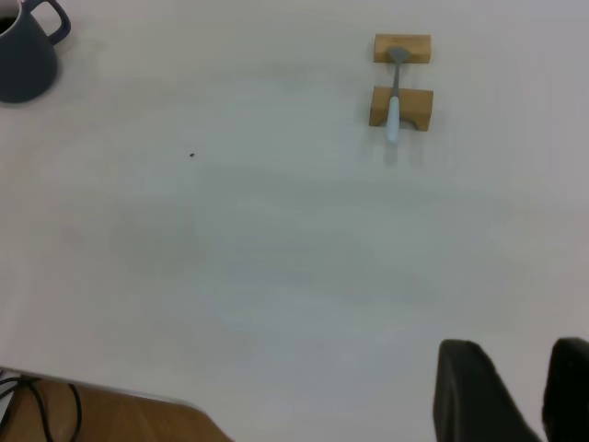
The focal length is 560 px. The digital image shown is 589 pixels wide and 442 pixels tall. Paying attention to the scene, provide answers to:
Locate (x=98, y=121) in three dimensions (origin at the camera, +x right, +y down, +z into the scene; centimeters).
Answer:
(-20.4, -11.2, 60.2)

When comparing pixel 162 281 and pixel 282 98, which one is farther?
pixel 282 98

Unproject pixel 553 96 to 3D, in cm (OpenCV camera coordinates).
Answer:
(27.4, -13.5, 58.7)

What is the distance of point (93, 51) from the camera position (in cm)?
65.2

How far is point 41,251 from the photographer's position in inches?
20.75

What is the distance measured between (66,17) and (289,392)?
1.659ft

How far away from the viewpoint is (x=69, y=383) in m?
0.466

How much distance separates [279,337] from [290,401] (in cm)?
5.3

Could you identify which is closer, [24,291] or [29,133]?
[24,291]

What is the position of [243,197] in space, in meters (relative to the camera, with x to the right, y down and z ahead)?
(-0.045, -0.028, 0.546)

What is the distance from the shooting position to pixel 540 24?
2.092ft

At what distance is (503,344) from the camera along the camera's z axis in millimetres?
462

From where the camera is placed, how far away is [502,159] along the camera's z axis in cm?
55.2

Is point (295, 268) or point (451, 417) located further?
point (295, 268)

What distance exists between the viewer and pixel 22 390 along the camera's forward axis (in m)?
0.464

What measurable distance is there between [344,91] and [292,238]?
0.187 m

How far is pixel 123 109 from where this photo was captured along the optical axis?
23.92 inches

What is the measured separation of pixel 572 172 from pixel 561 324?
158 millimetres

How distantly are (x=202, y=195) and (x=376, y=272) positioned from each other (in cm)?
18.5

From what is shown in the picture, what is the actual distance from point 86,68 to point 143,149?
141 millimetres

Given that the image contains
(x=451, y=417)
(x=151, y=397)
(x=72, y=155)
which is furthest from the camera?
(x=72, y=155)

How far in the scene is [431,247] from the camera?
509 mm

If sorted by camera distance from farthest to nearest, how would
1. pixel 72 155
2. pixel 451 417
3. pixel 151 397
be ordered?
1. pixel 72 155
2. pixel 151 397
3. pixel 451 417
